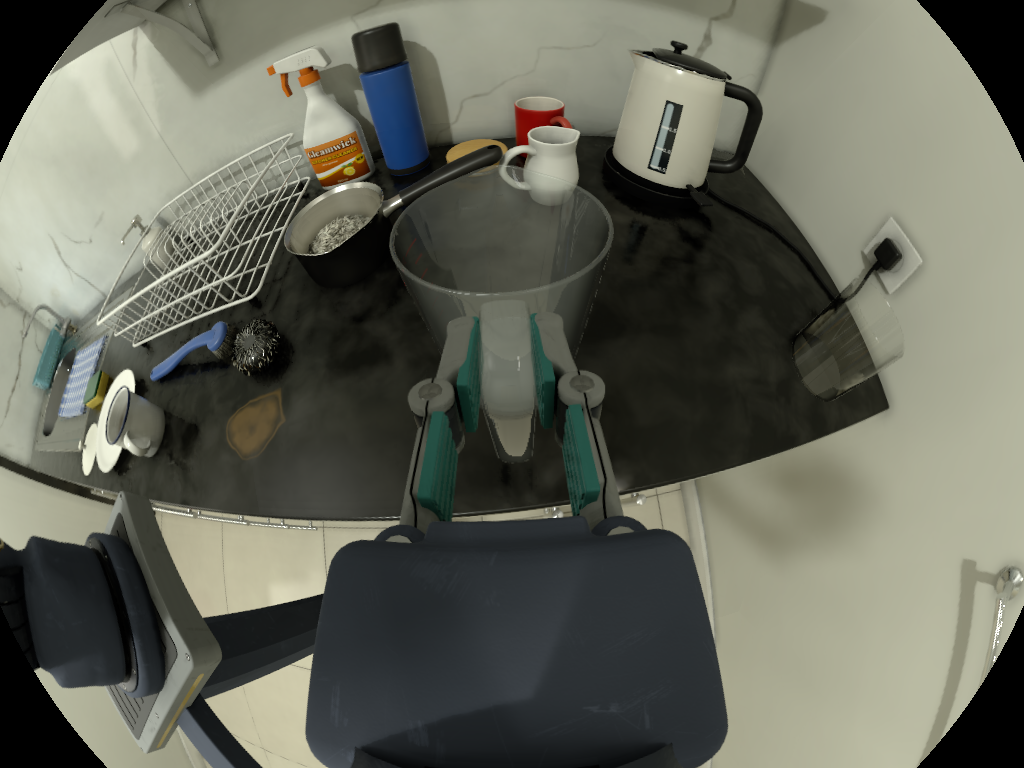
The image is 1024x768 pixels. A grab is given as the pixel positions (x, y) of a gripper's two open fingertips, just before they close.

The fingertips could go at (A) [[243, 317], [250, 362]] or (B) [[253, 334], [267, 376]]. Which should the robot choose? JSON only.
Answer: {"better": "B", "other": "finger_hits_object"}

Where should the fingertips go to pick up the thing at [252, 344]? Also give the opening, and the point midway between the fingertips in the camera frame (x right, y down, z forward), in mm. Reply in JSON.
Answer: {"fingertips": [[242, 382], [282, 323]], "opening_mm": 90, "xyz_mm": [-306, -39, 332]}

